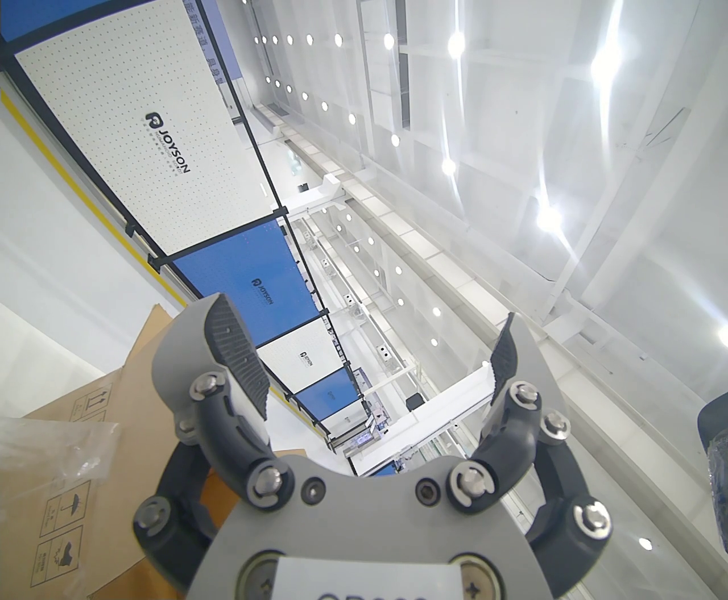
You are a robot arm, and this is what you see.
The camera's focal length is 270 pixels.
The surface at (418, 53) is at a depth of 621.5 centimetres.
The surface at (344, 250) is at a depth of 1082.4 centimetres.
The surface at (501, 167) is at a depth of 601.9 centimetres.
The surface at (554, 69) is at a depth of 424.4 centimetres.
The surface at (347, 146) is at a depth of 1053.2 centimetres.
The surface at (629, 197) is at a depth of 430.4 centimetres.
